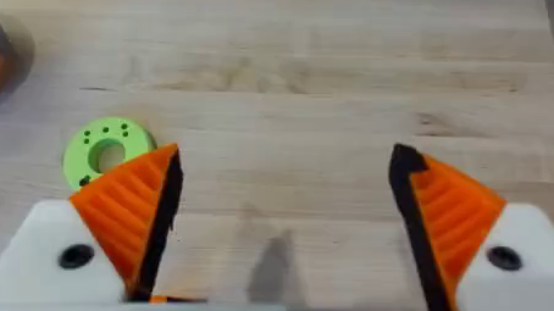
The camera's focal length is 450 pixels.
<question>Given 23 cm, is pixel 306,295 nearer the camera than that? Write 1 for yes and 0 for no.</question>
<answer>0</answer>
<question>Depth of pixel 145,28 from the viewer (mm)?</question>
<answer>Approximately 522 mm.</answer>
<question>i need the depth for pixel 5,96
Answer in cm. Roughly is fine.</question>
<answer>Approximately 50 cm.</answer>
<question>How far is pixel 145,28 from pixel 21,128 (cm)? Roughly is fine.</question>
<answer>Approximately 18 cm.</answer>
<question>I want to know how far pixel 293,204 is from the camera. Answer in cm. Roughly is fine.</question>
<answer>Approximately 44 cm.</answer>
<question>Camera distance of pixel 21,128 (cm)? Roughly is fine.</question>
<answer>Approximately 48 cm.</answer>
